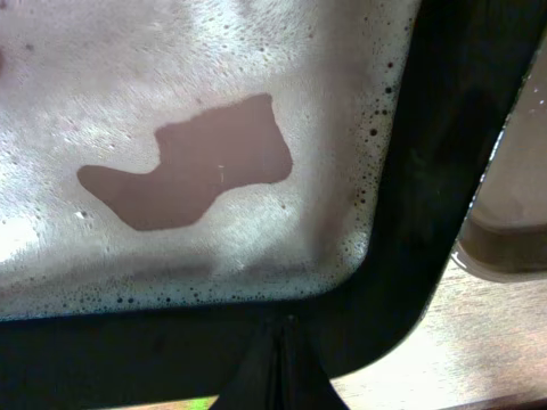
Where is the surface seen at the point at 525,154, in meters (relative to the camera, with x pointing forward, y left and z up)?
(0.113, -0.079, 0.016)

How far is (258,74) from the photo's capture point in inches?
3.38

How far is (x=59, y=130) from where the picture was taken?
0.276 feet

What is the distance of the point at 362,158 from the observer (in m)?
0.100

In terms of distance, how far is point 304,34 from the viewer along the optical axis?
83 millimetres

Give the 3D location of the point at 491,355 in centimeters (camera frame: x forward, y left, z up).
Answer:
(18.3, -11.1, -7.7)

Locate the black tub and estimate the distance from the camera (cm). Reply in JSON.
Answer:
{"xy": [441, 171], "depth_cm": 9.1}

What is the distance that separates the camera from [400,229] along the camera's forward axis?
0.337 ft

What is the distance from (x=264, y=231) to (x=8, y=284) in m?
0.070

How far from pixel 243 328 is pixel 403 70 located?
82 millimetres

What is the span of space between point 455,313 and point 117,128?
150 mm

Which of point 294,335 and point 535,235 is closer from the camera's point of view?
point 294,335

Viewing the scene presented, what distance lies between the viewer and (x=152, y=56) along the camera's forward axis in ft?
0.264

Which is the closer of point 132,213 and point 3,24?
point 3,24

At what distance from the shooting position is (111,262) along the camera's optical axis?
101 mm

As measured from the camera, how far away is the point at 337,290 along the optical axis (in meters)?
0.114

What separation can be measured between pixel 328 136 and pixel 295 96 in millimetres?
14

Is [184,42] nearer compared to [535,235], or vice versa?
[184,42]
